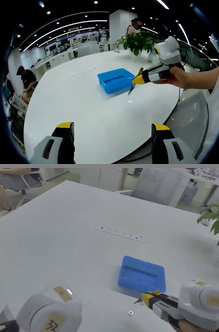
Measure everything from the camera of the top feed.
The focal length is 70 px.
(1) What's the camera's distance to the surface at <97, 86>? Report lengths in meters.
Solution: 0.389 meters.
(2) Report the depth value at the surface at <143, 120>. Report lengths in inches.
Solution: 9.1 inches or so.
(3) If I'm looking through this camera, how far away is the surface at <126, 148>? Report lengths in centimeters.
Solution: I'd say 16.0 centimeters.
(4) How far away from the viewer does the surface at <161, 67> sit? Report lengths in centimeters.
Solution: It's 17.2 centimeters away.
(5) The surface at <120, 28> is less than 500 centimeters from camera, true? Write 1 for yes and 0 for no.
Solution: 1
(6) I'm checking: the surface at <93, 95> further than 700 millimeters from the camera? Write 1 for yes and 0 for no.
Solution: 0
